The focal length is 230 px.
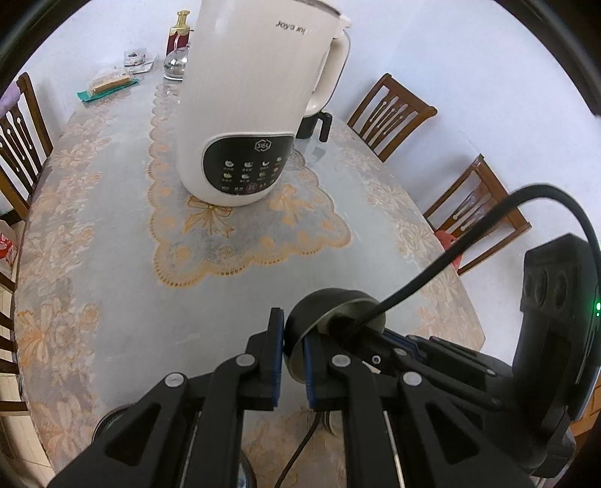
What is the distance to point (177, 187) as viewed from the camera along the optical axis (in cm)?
30.8

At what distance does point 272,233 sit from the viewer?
321mm

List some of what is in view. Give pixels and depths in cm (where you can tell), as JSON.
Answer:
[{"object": "small dark bowl", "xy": [331, 311]}, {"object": "tall white soy-milk maker", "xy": [255, 109], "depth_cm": 19.1}, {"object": "bottle", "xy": [178, 36]}, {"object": "lace doily", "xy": [240, 240]}]

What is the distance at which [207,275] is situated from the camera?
0.260 metres

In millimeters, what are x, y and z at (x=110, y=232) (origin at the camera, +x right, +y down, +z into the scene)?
(-241, -32, 238)

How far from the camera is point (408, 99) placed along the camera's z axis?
868 millimetres

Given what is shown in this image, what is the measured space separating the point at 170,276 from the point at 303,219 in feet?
0.694

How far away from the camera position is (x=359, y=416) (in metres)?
0.051

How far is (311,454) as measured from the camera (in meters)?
0.188

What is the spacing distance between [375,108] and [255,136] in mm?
1216

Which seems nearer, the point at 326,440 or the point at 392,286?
the point at 326,440

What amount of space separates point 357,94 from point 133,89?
4.010 ft

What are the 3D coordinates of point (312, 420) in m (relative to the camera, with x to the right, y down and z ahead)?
(0.025, 0.185, 0.212)

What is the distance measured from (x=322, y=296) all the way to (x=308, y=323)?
17 millimetres

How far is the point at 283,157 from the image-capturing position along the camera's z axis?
271mm

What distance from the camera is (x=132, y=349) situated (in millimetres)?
188

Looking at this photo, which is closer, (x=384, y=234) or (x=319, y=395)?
(x=319, y=395)

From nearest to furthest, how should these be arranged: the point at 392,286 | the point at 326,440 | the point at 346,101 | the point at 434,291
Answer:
the point at 326,440 → the point at 392,286 → the point at 434,291 → the point at 346,101
